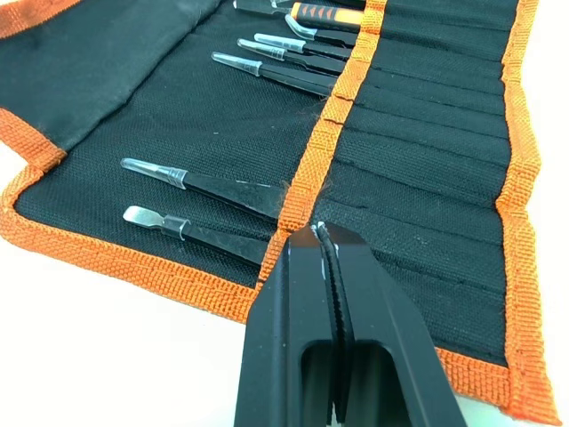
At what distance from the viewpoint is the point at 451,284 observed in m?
0.100

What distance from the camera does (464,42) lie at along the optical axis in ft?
0.506

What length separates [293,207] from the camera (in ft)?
0.360

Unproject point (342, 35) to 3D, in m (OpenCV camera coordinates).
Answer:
(0.026, -0.079, 0.156)

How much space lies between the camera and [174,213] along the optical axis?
4.32 inches

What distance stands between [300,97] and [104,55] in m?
0.092

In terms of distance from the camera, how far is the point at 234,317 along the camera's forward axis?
0.095 metres

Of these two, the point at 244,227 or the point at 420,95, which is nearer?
the point at 244,227

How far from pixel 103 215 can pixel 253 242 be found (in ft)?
0.163

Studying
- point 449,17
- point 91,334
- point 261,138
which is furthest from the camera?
point 449,17

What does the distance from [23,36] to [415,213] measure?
0.590 feet

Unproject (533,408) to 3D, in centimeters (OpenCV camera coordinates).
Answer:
(5.8, 4.6, 7.9)

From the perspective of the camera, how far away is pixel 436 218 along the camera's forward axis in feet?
0.367

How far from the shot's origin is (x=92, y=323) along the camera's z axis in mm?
98

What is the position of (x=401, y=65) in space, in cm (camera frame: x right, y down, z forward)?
(5.2, -6.4, 15.3)

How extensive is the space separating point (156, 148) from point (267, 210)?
5.0 centimetres

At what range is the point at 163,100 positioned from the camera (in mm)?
145

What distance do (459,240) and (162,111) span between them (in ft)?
0.390

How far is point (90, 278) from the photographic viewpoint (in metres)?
0.103

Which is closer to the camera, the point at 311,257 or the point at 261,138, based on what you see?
the point at 311,257

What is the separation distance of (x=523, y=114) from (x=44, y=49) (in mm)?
203

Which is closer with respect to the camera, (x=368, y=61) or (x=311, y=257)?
(x=311, y=257)

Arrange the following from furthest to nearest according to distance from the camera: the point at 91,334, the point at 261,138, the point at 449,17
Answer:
the point at 449,17
the point at 261,138
the point at 91,334
